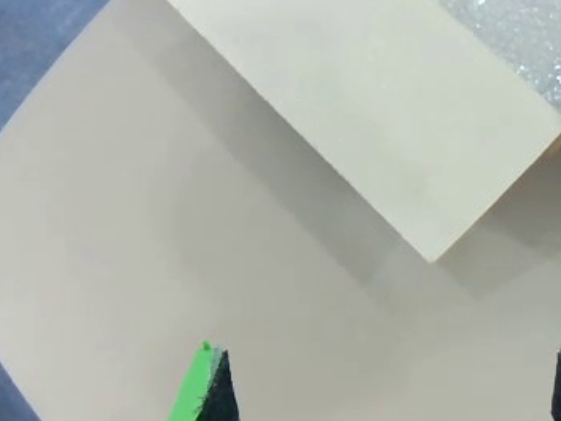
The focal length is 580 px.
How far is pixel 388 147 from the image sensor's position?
1.222ft

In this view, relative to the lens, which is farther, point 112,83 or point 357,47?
point 112,83

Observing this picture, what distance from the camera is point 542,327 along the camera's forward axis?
40.5cm

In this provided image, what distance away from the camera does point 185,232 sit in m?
0.485

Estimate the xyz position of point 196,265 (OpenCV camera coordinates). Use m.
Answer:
(-0.071, 0.046, 0.480)

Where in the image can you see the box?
(499, 47)

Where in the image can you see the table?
[182,255]

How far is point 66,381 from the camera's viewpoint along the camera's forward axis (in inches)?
19.90

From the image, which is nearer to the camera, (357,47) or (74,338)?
(357,47)

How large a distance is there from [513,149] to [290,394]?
0.260 meters

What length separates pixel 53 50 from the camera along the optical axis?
1.622 m

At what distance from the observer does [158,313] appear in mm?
486

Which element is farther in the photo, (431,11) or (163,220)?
(163,220)

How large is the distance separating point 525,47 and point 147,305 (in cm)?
38.1

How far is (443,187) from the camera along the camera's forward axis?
0.358 metres

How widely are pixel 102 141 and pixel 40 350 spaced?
0.206 m

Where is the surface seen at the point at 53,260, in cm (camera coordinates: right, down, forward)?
(-21.5, 4.7, 51.7)

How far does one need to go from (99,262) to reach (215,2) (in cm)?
24.6

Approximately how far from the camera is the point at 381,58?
366 mm
